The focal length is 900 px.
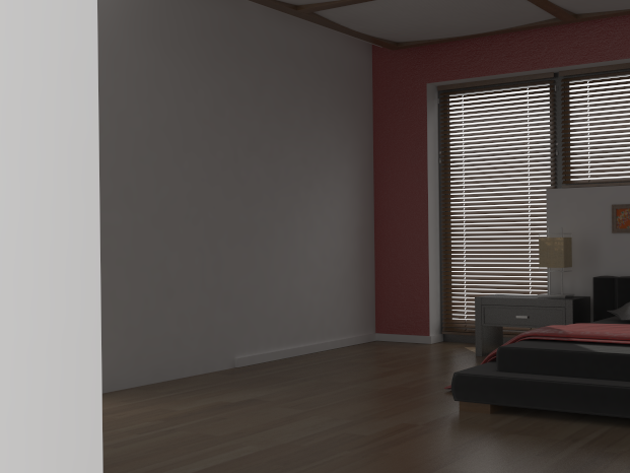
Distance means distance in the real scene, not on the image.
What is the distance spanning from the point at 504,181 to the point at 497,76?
0.81 meters

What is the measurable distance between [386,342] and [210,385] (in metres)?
2.47

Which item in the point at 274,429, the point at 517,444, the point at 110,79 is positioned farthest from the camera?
the point at 110,79

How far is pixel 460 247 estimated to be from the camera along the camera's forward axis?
736cm

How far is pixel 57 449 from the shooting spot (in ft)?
1.82

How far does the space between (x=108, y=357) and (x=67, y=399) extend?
4615 mm

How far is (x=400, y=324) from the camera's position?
7.45m

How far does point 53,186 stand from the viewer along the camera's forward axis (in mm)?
556

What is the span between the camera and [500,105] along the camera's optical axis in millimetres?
7167

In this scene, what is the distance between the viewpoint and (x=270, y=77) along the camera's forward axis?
6.37 metres

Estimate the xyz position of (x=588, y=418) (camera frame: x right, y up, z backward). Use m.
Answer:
(1.27, -0.84, -4.22)

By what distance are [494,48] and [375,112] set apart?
1119 millimetres

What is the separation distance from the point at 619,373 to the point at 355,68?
12.9 feet

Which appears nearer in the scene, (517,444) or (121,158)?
(517,444)

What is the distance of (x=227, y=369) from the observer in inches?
232

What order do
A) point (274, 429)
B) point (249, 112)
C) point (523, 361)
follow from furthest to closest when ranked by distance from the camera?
point (249, 112) > point (523, 361) > point (274, 429)

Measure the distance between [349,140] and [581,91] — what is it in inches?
70.8

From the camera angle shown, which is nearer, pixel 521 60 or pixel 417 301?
pixel 521 60

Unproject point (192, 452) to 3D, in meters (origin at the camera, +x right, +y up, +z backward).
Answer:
(-0.49, -0.86, -3.57)

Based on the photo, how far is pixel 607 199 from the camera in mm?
6440

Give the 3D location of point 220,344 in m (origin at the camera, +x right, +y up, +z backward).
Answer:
(-0.62, -0.71, -5.86)

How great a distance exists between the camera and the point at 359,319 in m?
7.36

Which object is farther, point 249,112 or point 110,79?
point 249,112
